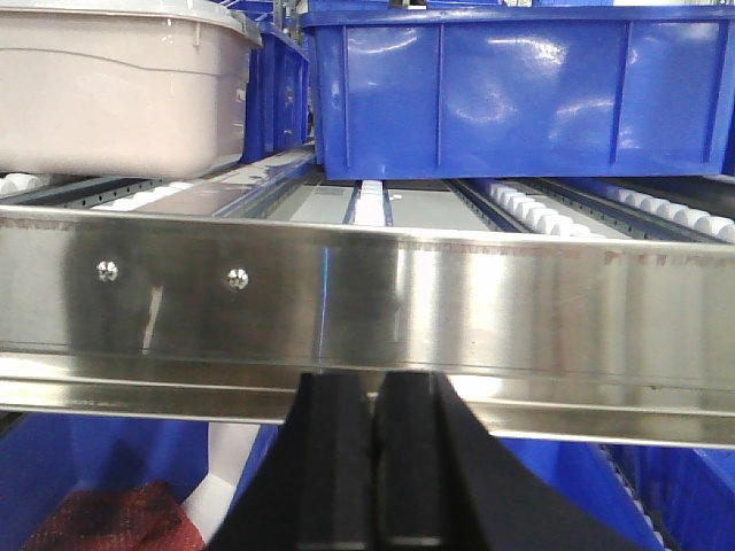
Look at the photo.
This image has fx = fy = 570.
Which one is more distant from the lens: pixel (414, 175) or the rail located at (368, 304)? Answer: pixel (414, 175)
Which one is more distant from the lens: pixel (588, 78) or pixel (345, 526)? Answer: pixel (588, 78)
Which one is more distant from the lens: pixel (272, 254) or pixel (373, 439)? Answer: pixel (272, 254)
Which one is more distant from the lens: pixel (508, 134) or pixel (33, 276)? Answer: pixel (508, 134)
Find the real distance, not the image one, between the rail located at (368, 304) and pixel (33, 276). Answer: 0.145 m
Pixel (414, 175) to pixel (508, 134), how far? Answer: 0.109 m
